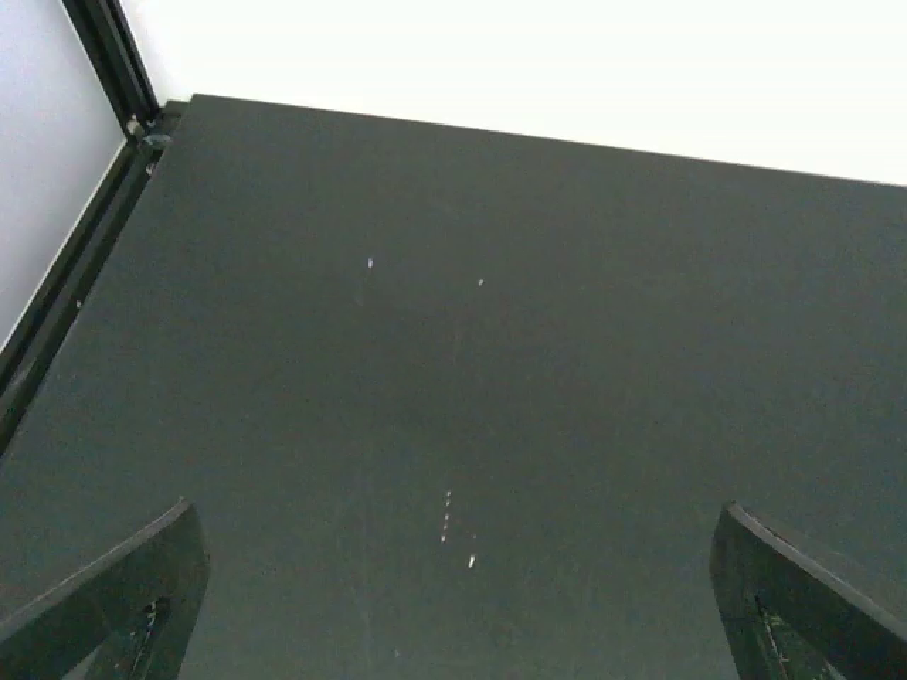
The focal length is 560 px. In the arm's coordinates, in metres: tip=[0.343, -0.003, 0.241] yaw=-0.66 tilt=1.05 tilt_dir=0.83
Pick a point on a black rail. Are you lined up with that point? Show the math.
Black rail: at (71, 284)
Where the gripper would land if it went straight down: (399, 660)
Gap right in the picture: about -0.258 m
Gap up in the picture: about 0.236 m
Picture right, in the arm's axes = (cos(yaw), sin(yaw)) = (cos(-0.66), sin(-0.66)) = (0.790, -0.613)
Picture up, in the arm's axes = (-sin(yaw), cos(yaw)) = (0.613, 0.790)
Move = gap right * picture right + gap up * picture up = -0.258 * (0.790, -0.613) + 0.236 * (0.613, 0.790) = (-0.059, 0.345) m
Target = tip + move = (0.343, -0.003) + (-0.059, 0.345) = (0.284, 0.342) m
Length of the move = sqrt((-0.059)^2 + 0.345^2) = 0.350 m
Lined up (within 0.02 m)? 0.350 >= 0.02, so no
